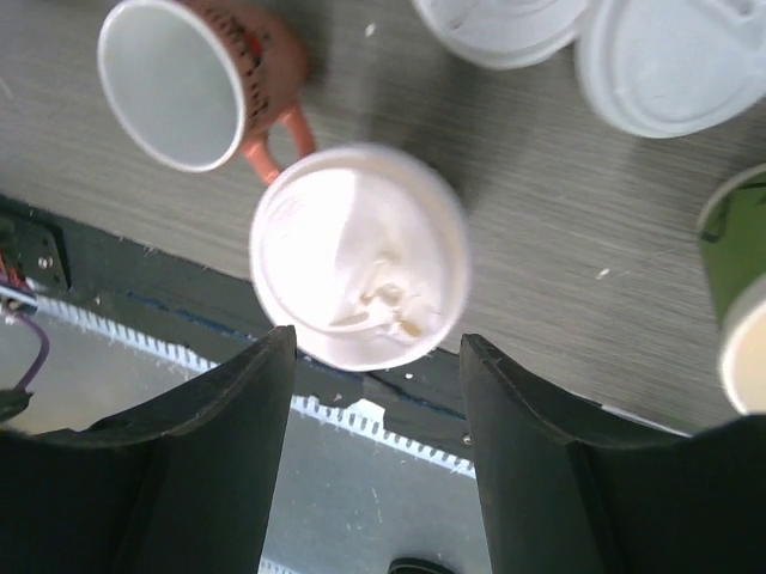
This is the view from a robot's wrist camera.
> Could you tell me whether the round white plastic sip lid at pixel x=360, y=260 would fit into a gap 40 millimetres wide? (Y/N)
N
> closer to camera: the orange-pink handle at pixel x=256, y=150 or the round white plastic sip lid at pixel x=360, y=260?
the round white plastic sip lid
